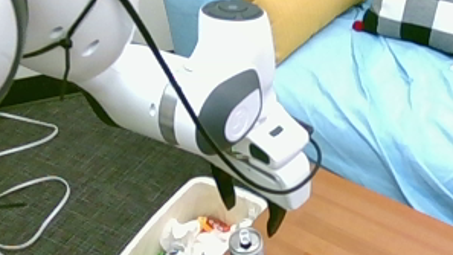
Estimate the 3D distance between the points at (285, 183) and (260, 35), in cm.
18.8
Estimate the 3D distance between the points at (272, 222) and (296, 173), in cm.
13.1
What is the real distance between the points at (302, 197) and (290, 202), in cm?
1.8
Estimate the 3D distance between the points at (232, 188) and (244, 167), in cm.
10.3
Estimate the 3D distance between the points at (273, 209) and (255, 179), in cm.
5.6
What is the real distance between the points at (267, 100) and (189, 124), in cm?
13.7
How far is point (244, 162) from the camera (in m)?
0.804
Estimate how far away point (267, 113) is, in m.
0.736
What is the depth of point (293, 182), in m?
0.756
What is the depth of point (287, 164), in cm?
74.7
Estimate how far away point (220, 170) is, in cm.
87.8
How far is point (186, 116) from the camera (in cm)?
61.8
